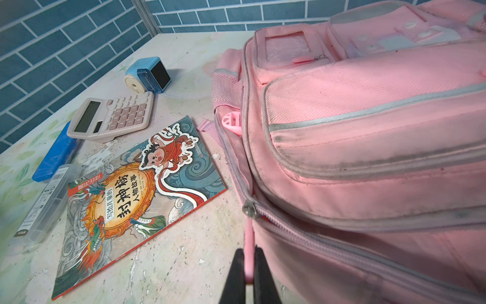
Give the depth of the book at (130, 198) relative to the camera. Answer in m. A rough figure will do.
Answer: About 0.26 m from the camera.
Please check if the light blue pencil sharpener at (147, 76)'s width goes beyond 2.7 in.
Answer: Yes.
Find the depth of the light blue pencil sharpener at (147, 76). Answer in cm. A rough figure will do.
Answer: Roughly 39 cm.
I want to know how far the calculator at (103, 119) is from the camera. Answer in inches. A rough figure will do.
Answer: Somewhere near 14 in.
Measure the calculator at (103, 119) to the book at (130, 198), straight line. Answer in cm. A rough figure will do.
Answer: roughly 22 cm
